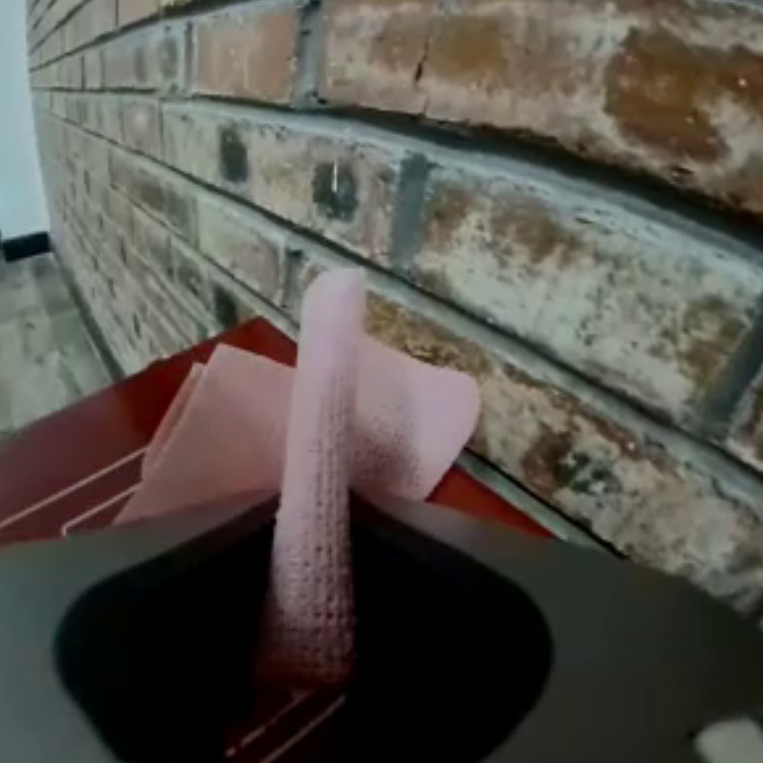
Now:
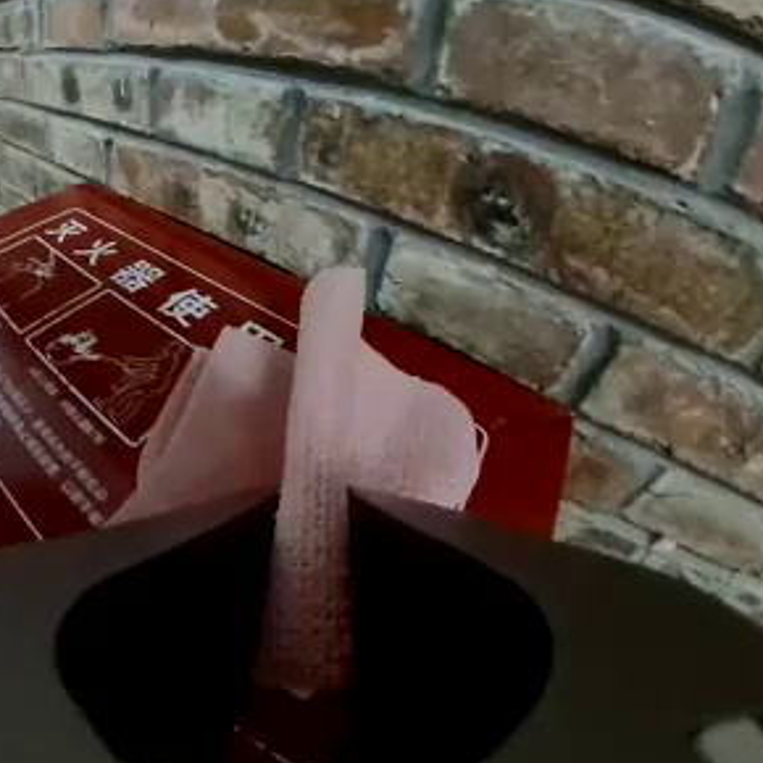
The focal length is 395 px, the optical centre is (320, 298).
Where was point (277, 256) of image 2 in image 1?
[618, 537]
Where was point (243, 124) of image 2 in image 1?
[636, 324]
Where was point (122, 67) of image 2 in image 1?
[338, 142]
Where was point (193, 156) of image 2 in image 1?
[484, 337]
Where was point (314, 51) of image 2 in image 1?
out of view
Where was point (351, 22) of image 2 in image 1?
out of view
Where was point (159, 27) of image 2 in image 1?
[438, 82]
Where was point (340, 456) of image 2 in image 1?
moved
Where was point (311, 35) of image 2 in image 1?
out of view
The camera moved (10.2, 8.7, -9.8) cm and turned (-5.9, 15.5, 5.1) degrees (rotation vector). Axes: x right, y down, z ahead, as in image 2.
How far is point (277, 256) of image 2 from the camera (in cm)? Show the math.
In image 1: (618, 537)
Lens distortion: too large to triangulate
Estimated depth ≈ 23.6 cm
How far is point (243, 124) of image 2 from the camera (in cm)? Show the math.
In image 1: (636, 324)
Lens distortion: too large to triangulate
Estimated depth ≈ 21.0 cm
